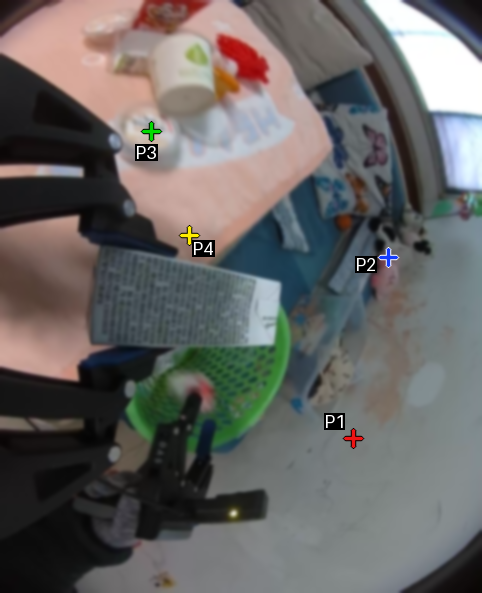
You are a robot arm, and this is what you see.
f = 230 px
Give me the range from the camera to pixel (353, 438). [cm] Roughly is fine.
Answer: 62 centimetres
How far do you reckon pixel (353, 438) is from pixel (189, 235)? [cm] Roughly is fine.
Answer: 85 centimetres
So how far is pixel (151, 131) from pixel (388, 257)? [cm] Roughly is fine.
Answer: 115 centimetres
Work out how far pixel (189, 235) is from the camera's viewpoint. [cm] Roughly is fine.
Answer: 23 centimetres
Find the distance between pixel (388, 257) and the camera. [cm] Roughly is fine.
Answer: 93 centimetres
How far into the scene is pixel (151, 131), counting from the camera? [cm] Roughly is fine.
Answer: 16 centimetres
